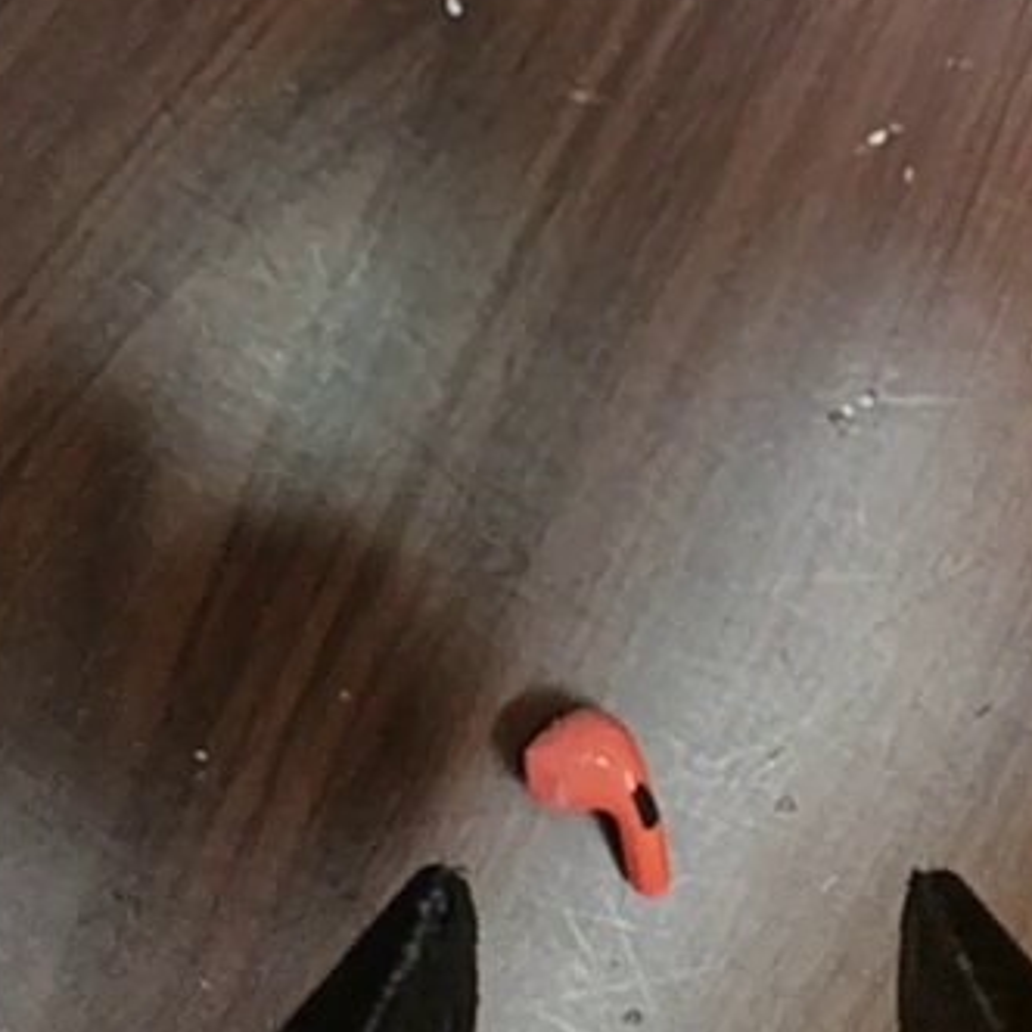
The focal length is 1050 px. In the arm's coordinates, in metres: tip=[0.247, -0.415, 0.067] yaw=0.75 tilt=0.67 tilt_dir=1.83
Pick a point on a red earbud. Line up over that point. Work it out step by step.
Red earbud: pixel (582, 766)
Spot straight below the gripper: (560, 801)
Offset right in the picture ≈ 0.004 m
Offset up in the picture ≈ 0.006 m
Picture right, in the arm's axes = (cos(yaw), sin(yaw)) = (cos(0.75), sin(0.75)) = (0.732, 0.682)
Picture up, in the arm's axes = (-sin(yaw), cos(yaw)) = (-0.682, 0.732)
Move = offset right × picture right + offset up × picture up = 0.004 × (0.732, 0.682) + 0.006 × (-0.682, 0.732) = (-0.001, 0.007) m
Target = tip + move = (0.247, -0.415) + (-0.001, 0.007) = (0.246, -0.408) m
Distance to move = √((-0.001)² + 0.007²) = 0.007 m
Lined up to begin with (within 0.02 m)? 0.007 < 0.02, so yes
